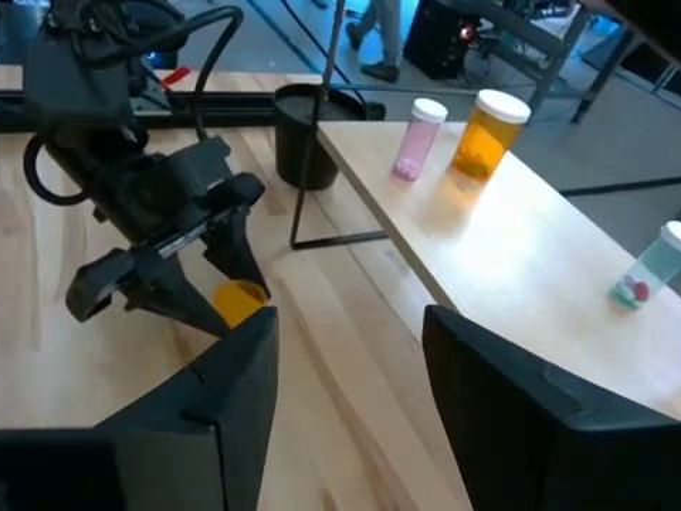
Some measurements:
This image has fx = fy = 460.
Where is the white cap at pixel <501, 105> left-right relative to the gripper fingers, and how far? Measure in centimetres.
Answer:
right by 14
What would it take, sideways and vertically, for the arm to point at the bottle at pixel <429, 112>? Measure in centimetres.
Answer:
right by 7 and up by 3
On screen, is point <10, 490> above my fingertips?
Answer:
no
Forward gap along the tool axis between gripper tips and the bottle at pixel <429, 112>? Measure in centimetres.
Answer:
26
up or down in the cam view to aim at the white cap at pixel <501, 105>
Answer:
up
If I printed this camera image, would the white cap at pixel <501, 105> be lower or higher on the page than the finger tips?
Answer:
higher
